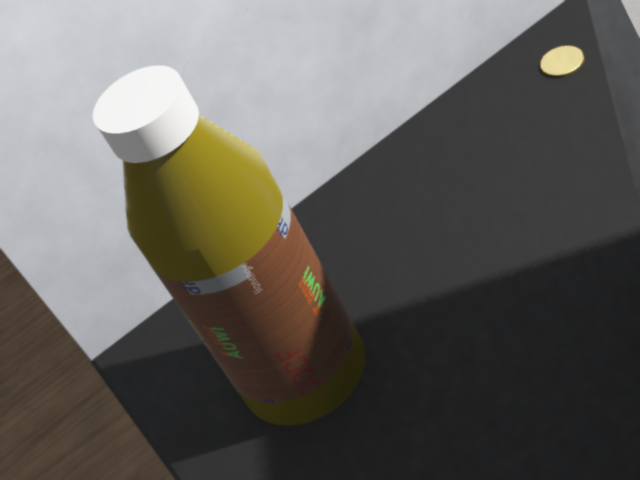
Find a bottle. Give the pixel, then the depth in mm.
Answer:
(230,251), 392 mm

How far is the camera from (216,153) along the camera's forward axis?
386mm

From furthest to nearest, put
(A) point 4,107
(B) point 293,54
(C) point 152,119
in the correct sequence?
(B) point 293,54
(A) point 4,107
(C) point 152,119

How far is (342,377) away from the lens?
17.75 inches

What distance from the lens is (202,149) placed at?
0.382 meters

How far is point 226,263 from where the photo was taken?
1.295ft

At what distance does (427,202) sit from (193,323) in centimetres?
13.1

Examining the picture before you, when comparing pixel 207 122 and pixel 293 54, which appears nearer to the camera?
pixel 207 122

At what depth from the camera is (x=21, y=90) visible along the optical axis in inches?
31.27

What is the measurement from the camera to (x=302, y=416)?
17.83 inches

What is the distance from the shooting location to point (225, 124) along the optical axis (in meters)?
0.894

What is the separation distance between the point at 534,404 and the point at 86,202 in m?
0.505

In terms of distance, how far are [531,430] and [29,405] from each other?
154.0 centimetres

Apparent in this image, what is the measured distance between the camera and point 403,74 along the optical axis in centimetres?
96.2

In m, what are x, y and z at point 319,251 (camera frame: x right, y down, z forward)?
(0.000, 0.005, 0.515)

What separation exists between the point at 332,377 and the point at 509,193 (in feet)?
0.370

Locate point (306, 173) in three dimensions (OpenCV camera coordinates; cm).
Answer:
(-1.1, -5.2, 95.7)

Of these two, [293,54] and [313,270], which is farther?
[293,54]
